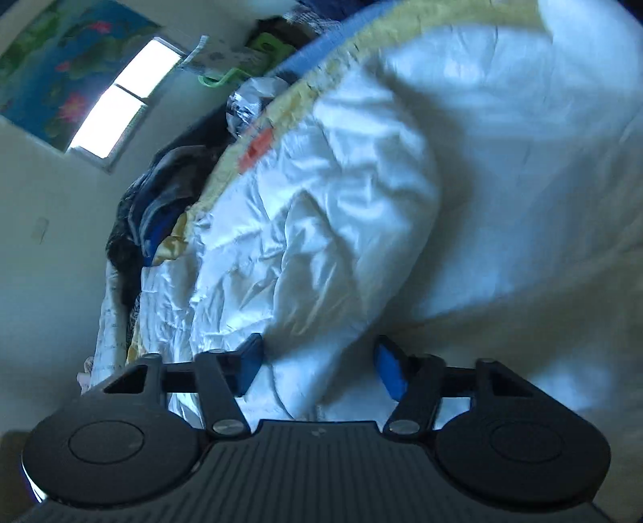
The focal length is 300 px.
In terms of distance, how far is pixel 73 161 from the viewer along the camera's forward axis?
1.420 metres

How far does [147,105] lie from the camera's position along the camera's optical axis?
1.675 m

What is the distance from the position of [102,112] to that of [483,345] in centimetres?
240.0

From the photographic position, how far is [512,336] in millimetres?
105

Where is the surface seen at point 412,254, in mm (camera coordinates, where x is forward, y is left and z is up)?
(143, -46, 9)

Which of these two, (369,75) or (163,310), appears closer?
(369,75)

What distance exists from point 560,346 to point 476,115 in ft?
0.492

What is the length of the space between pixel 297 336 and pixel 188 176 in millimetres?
615

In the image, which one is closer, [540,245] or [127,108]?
[540,245]

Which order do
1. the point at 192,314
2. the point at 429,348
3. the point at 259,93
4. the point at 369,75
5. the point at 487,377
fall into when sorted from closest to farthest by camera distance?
the point at 487,377 < the point at 429,348 < the point at 369,75 < the point at 192,314 < the point at 259,93

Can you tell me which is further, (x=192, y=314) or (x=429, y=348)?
(x=192, y=314)

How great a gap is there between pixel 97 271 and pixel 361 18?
2078 millimetres

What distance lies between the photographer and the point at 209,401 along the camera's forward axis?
0.219ft

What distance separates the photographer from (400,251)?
0.142 meters

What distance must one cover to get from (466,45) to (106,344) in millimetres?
1112

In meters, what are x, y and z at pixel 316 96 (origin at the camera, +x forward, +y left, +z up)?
(0.402, 0.003, 0.266)

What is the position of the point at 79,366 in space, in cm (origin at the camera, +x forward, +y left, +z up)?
(160.7, 175.7, -69.9)

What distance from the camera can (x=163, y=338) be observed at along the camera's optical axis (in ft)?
1.113

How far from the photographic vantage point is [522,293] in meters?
0.108

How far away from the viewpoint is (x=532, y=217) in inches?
4.47

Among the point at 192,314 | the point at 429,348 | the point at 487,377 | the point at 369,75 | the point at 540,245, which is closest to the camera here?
the point at 487,377

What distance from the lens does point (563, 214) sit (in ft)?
0.330
